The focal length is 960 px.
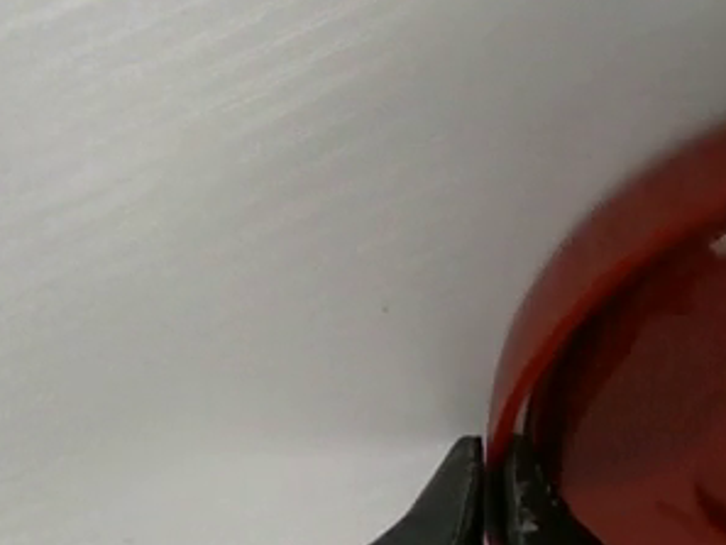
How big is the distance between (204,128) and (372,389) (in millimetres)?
47

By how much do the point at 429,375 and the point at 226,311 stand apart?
31 mm

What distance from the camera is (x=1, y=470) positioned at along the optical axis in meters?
0.16

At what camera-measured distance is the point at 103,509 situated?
0.16 metres

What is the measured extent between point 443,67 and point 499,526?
0.185 ft

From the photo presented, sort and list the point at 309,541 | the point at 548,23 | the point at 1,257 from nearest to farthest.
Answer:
the point at 548,23
the point at 1,257
the point at 309,541

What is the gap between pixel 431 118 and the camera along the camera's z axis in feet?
0.41

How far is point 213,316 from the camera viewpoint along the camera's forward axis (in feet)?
0.47

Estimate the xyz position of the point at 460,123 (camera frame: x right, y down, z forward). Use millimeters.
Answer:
(13, -19, 125)

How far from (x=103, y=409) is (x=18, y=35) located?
57mm

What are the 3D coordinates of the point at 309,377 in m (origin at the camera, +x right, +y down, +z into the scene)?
(-0.008, 0.016, 0.147)

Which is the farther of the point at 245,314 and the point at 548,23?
the point at 245,314

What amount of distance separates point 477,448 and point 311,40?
0.06 metres

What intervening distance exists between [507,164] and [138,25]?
48mm

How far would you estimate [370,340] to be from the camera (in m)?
0.14

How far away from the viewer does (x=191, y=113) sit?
0.13 meters

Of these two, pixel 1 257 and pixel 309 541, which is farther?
pixel 309 541

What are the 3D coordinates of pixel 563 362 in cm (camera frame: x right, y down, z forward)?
(2.9, 1.3, 13.6)

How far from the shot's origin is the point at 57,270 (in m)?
0.14

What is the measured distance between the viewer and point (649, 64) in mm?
119

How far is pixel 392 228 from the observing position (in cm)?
13.3

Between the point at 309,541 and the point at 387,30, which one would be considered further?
the point at 309,541

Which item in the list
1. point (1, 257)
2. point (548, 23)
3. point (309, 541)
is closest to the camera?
point (548, 23)
